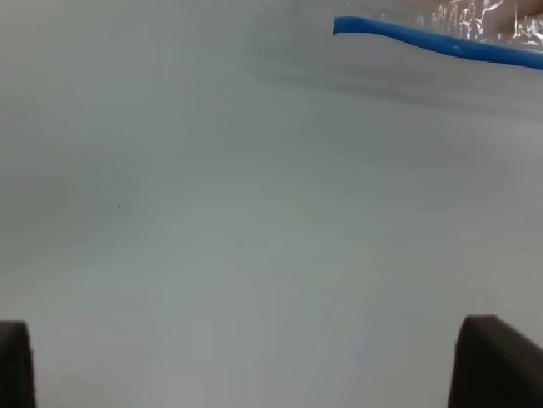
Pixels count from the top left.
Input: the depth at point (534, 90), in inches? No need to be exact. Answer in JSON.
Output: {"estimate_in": 22}
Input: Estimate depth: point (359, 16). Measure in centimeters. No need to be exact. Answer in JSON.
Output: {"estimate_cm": 55}
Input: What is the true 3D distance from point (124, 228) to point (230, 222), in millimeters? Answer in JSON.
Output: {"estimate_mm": 66}
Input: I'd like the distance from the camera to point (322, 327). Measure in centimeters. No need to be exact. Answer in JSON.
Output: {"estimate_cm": 44}
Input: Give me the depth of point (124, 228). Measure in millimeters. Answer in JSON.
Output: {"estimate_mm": 458}
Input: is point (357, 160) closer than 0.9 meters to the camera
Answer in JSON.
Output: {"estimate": true}
